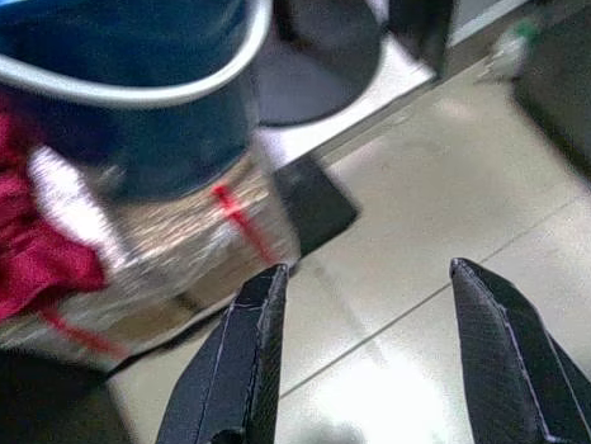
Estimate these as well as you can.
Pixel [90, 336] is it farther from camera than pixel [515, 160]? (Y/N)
N
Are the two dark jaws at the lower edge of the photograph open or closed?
Open
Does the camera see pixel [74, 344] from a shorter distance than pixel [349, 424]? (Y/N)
Y
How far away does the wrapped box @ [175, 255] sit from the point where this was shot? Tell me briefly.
0.551 meters.
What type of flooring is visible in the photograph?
Pale, glossy tiles
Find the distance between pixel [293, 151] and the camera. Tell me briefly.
It's about 0.842 meters away.
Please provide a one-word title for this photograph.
Gripper
